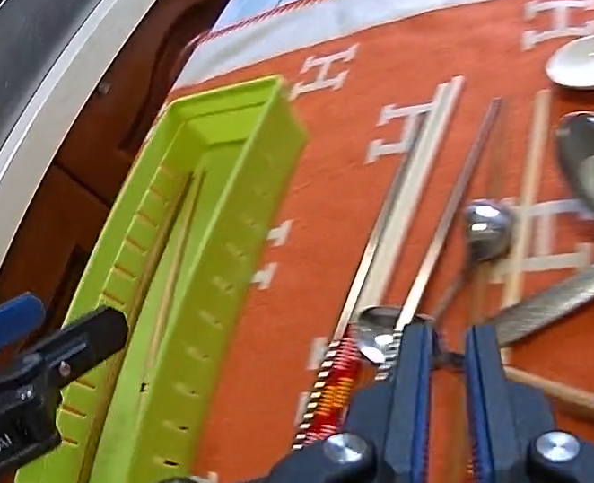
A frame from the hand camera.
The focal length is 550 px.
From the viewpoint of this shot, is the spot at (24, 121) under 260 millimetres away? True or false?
false
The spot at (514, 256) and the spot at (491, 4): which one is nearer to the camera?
The spot at (514, 256) is closer to the camera.
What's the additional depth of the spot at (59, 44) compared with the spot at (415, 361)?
It's 414 millimetres deeper.
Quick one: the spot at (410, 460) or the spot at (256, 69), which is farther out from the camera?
I'd go with the spot at (256, 69).
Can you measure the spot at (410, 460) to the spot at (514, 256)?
It's about 168 millimetres.
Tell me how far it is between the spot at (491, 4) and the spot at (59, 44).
Roughly 436 millimetres in a straight line.
